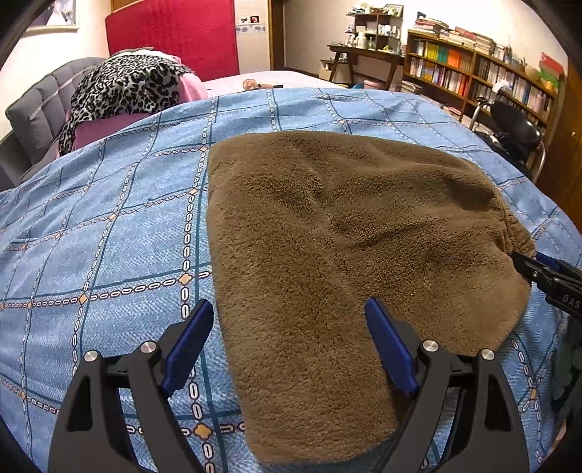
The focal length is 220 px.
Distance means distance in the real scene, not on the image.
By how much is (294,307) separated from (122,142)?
1.689 ft

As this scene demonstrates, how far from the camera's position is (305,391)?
7.6 centimetres

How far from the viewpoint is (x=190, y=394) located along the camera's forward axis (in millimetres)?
119

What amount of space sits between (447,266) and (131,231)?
30.9 centimetres

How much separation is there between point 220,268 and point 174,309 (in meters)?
0.091

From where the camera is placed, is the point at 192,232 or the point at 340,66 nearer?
the point at 192,232

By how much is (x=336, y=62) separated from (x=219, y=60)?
1654 millimetres

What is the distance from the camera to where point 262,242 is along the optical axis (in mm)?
117

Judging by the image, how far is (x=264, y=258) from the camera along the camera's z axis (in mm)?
111

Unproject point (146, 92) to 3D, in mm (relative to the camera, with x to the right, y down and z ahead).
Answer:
(-549, -580, 600)

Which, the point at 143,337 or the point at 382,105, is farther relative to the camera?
the point at 382,105

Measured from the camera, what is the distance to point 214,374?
132 millimetres

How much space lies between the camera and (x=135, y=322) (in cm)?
15.5

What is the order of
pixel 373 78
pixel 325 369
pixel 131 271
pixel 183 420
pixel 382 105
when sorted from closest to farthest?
pixel 325 369 → pixel 183 420 → pixel 131 271 → pixel 382 105 → pixel 373 78

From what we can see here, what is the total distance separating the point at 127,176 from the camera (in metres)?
0.301

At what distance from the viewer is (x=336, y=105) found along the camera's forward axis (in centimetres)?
44.7

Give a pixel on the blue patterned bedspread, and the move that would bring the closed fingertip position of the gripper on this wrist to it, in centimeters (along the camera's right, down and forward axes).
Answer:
[109, 226], offset (-23.6, -5.5, 9.9)

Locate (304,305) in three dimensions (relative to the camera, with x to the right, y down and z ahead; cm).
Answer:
(0.7, 2.9, 9.8)
